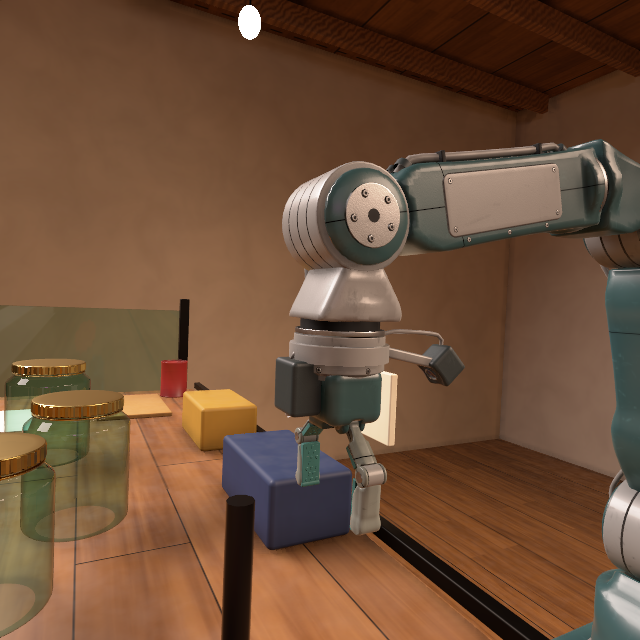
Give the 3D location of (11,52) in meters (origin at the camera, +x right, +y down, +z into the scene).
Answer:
(-1.782, -1.546, 2.703)

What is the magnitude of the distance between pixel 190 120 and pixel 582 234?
3.22 m

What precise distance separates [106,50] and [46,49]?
334 mm

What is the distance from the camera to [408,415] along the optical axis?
4.14 m

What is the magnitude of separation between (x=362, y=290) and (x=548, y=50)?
4105mm

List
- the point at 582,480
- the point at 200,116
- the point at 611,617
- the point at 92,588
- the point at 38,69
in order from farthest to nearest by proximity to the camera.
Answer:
the point at 582,480 > the point at 200,116 > the point at 38,69 > the point at 611,617 > the point at 92,588

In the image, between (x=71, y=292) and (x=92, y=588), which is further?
(x=71, y=292)

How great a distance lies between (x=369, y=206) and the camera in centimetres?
28.9

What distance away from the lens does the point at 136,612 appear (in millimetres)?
458

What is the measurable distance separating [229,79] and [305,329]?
11.415 feet

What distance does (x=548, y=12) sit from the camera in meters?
2.94

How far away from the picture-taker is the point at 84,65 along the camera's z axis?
2.87m

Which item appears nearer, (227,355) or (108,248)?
(108,248)

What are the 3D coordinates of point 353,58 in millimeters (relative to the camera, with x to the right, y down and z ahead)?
(265, -2071, 3705)

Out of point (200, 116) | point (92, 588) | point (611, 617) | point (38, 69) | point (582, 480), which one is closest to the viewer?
point (92, 588)

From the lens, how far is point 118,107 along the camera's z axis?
2.97 meters

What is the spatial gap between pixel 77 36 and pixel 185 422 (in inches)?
113.75

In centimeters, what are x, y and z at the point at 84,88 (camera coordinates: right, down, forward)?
(-145.0, -142.5, 287.9)

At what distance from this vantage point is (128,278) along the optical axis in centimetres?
304.4

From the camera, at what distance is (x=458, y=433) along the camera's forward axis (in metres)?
4.42

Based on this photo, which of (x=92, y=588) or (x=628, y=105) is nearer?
(x=92, y=588)

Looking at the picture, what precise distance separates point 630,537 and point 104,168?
10.500 feet

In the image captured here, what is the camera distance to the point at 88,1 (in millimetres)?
2867
